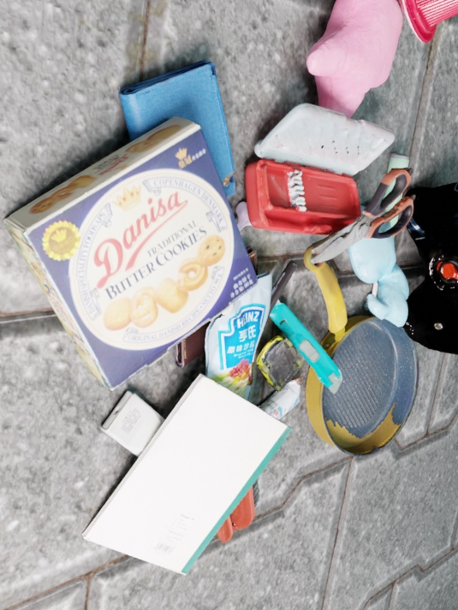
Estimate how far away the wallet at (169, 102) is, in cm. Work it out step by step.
Edges: (201, 61), (229, 197)
Real size ≈ 13.1 cm
Size in the image = sqrt((229 - 201)^2 + (197 - 61)^2) = 139 px
Focal length ≈ 790 px
Depth = focal length * real size / size in the image = 790 * 13.1 / 139 = 74.5 cm
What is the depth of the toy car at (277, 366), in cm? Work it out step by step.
Edges: (268, 341), (292, 380)
Real size ≈ 5.6 cm
Size in the image = sqrt((292 - 268)^2 + (380 - 341)^2) = 46 px
Depth = focal length * real size / size in the image = 790 * 5.6 / 46 = 96.2 cm
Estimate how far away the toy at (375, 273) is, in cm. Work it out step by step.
Edges: (370, 238), (397, 326)
Real size ≈ 11.9 cm
Size in the image = sqrt((397 - 370)^2 + (326 - 238)^2) = 92 px
Depth = focal length * real size / size in the image = 790 * 11.9 / 92 = 102.2 cm
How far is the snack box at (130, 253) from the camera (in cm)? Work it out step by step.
Edges: (49, 303), (227, 198)
Real size ≈ 18.6 cm
Size in the image = sqrt((227 - 49)^2 + (303 - 198)^2) = 207 px
Depth = focal length * real size / size in the image = 790 * 18.6 / 207 = 71.0 cm
